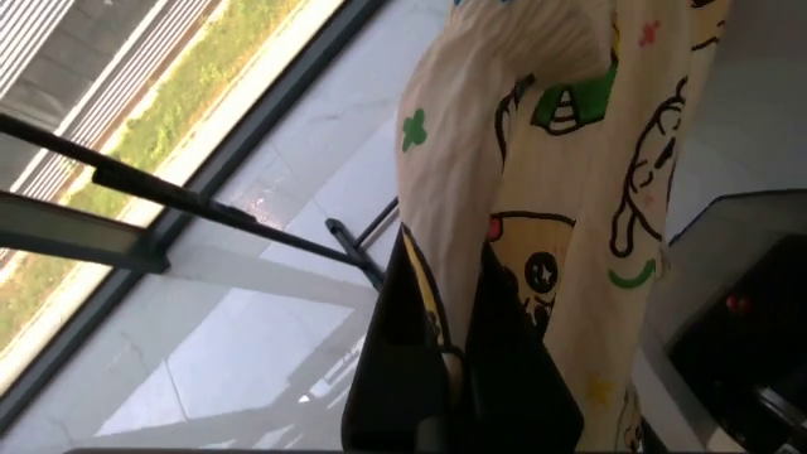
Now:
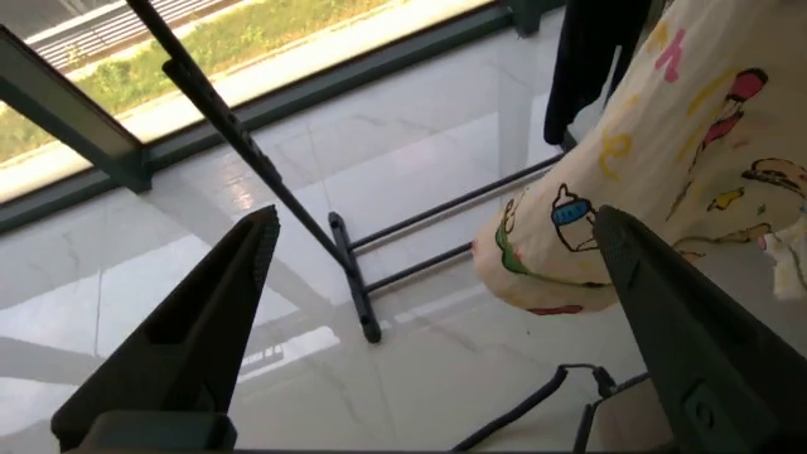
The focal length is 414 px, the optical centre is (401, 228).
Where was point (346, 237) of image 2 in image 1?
[349, 236]
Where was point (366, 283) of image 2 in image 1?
[381, 268]
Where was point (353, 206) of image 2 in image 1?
[347, 205]
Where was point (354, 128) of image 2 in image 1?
[317, 131]
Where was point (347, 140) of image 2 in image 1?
[315, 146]
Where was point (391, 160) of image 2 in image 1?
[361, 148]
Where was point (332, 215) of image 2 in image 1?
[329, 221]
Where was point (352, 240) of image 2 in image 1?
[356, 236]
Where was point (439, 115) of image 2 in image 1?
[388, 84]
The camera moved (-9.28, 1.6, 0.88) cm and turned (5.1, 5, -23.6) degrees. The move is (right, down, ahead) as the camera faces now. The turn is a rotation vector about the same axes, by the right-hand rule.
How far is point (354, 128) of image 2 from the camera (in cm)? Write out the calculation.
In image 1: (317, 131)
Lens distortion: small
Corrected for the turn = (317, 131) rotated by (-5.1, -5, 23.6) degrees = (320, 134)
Shift in x = 320 - 354 = -34 px
Pixels from centre = 320 - 401 = -81 px
Depth = (focal length · move right - pixels from centre · move ahead) / shift = (414 · (-9.28) - (-81) · 0.88) / (-34) = (-3841.92 - (-71.28)) / (-34) = -3770.64 / (-34) = 110.9 cm
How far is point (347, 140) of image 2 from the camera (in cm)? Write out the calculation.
In image 1: (315, 146)
Lens distortion: small
Corrected for the turn = (315, 146) rotated by (-5.1, -5, 23.6) degrees = (312, 147)
Shift in x = 312 - 347 = -35 px
Pixels from centre = 312 - 401 = -89 px
Depth = (focal length · move right - pixels from centre · move ahead) / shift = (414 · (-9.28) - (-89) · 0.88) / (-35) = (-3841.92 - (-78.32)) / (-35) = -3763.6 / (-35) = 107.5 cm
